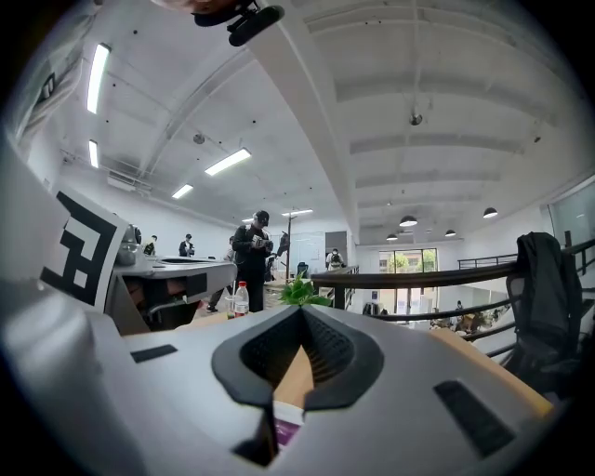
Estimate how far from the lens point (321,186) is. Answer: approx. 4.28 metres
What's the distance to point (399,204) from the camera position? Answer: approx. 4.30 metres
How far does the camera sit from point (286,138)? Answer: approx. 2.46 metres
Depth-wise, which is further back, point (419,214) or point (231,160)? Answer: point (419,214)
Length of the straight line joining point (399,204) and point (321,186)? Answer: approx. 2.86 metres
